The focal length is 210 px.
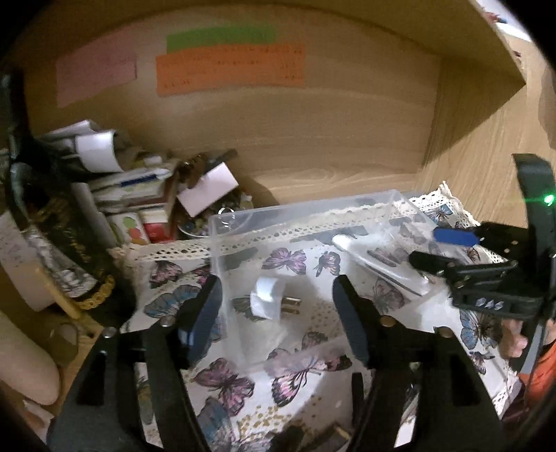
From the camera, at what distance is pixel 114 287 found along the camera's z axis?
0.554 feet

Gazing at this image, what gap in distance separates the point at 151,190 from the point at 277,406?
9.04 inches

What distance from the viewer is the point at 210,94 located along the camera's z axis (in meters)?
0.237

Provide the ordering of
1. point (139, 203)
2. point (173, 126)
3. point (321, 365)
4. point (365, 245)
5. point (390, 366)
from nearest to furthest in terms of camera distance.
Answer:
point (390, 366) → point (321, 365) → point (139, 203) → point (173, 126) → point (365, 245)

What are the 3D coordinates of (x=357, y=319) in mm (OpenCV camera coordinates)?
(33, 40, 80)

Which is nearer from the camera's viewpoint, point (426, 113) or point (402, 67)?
point (402, 67)

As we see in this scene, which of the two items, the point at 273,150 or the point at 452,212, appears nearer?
the point at 273,150

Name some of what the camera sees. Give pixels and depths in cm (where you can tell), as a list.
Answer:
- clear plastic box (312,212)
- butterfly-print cloth (243,379): 15.2 cm
- white plug adapter (267,298): 18.8 cm

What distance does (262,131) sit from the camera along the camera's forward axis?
0.292m

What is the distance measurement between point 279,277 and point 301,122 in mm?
228

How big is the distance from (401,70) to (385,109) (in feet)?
0.302

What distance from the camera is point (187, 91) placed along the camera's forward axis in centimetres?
22.3

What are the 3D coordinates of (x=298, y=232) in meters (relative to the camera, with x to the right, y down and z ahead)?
(0.029, 0.011, 0.306)

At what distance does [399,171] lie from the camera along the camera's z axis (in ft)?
1.353

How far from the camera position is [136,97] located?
20.1 cm

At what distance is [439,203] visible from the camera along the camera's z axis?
14.30 inches

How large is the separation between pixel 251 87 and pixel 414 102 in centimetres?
32.3

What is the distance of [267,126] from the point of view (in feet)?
0.947
